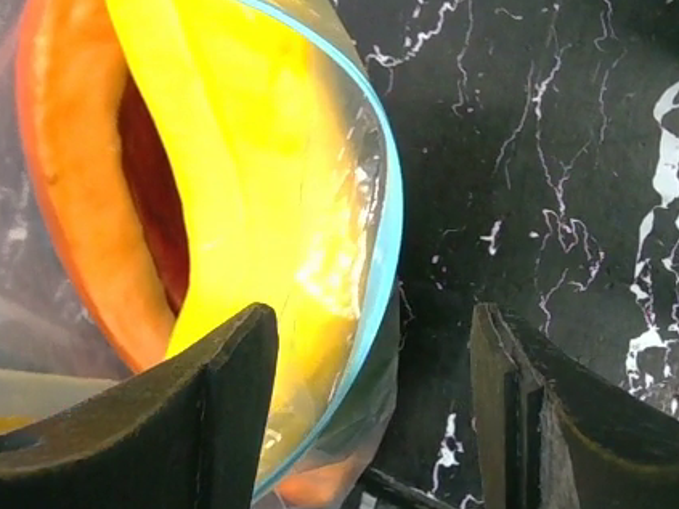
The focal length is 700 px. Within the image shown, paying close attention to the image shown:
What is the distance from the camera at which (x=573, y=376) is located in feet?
0.316

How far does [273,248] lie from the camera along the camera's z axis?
0.212 meters

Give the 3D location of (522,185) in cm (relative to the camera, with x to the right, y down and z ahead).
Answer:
(8.3, -3.1, 30.8)

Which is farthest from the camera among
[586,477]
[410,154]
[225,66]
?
[410,154]

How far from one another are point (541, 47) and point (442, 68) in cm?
4.9

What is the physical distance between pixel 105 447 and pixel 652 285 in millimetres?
256

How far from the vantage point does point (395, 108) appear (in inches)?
13.49

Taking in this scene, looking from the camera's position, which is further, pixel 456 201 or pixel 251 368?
pixel 456 201

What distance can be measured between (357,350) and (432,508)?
0.169 m

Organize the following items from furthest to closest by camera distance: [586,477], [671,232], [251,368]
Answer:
[671,232]
[251,368]
[586,477]

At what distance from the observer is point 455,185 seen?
1.071ft

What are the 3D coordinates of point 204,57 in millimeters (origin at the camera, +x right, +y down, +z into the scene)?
(-37, -55, 197)

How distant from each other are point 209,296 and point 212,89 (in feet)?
0.212

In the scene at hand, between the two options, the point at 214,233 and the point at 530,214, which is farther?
the point at 530,214

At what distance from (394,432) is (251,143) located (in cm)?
19.8

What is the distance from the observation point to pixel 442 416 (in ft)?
1.098

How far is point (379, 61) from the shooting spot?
0.347m

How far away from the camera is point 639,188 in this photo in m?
0.280

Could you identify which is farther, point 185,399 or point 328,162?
point 328,162

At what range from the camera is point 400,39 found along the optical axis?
1.114 feet

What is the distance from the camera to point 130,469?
2.92 inches

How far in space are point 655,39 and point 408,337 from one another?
17.6cm

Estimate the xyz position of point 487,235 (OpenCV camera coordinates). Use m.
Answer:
(0.069, -0.009, 0.319)
